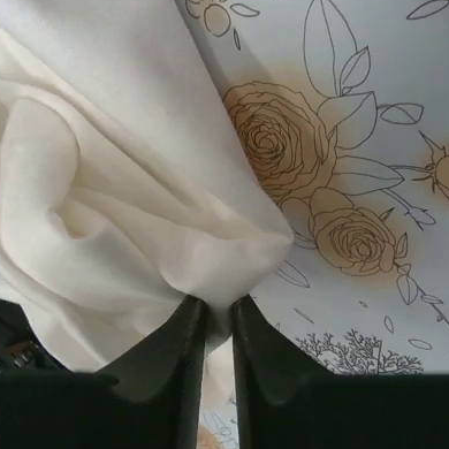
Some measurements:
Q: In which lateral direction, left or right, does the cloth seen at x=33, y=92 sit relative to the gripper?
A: With respect to the fingers, the cloth seen at x=33, y=92 is located on the left.
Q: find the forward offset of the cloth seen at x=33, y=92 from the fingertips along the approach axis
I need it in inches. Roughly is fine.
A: Along the gripper's pointing direction, the cloth seen at x=33, y=92 lies ahead of the fingertips by 2 in.
